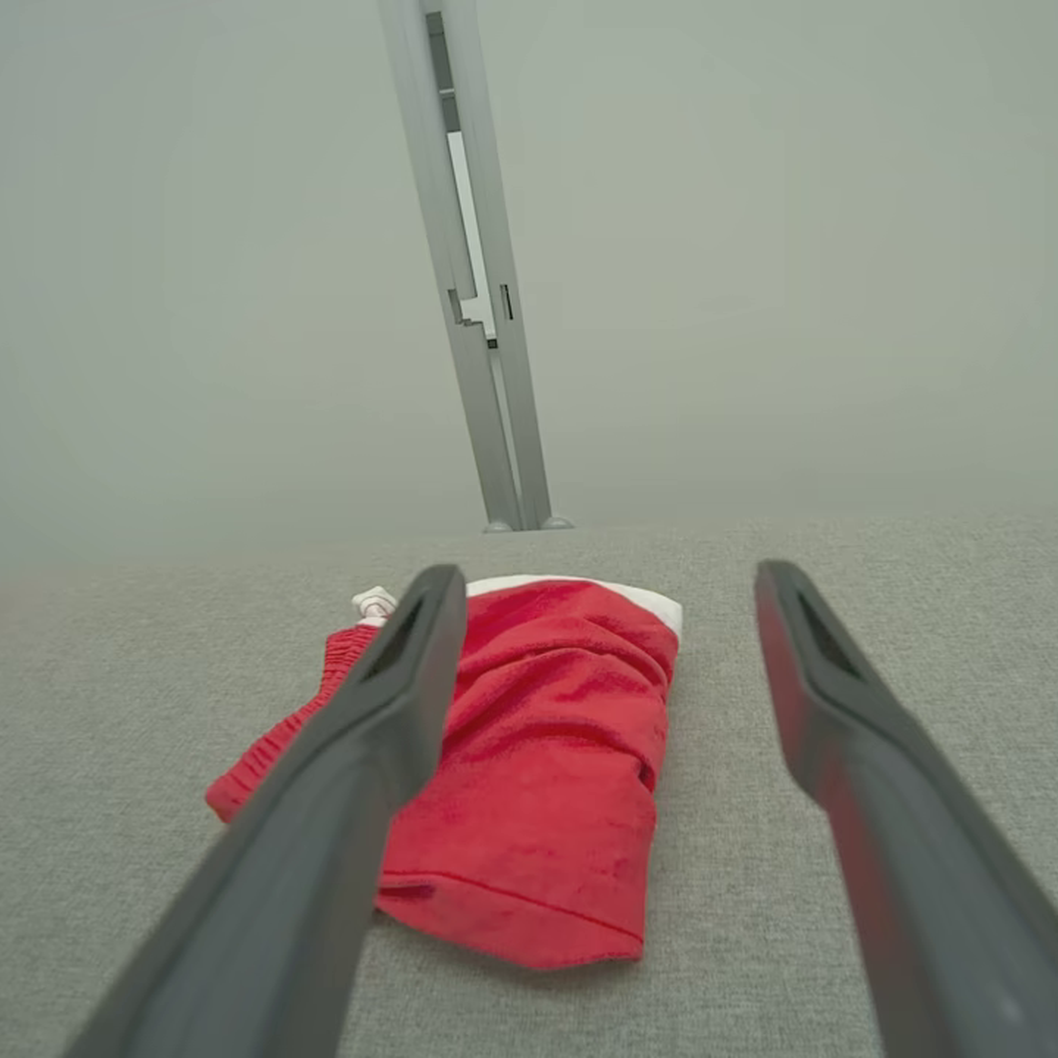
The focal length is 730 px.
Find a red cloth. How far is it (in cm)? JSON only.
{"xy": [515, 869], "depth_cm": 21.8}
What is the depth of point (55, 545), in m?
0.93
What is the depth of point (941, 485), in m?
0.77
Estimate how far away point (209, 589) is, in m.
0.48
